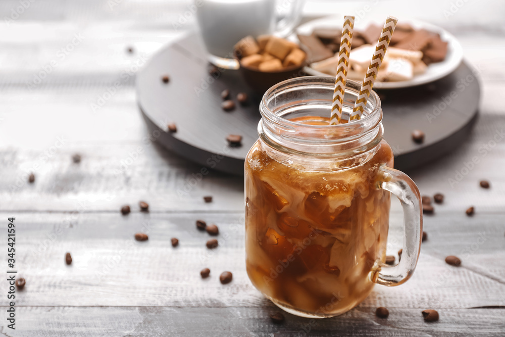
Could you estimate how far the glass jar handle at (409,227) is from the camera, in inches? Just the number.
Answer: 16.6
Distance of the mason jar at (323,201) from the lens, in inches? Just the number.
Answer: 16.0
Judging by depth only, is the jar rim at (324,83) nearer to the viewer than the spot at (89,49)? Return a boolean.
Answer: true
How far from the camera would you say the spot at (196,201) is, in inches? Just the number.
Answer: 22.6
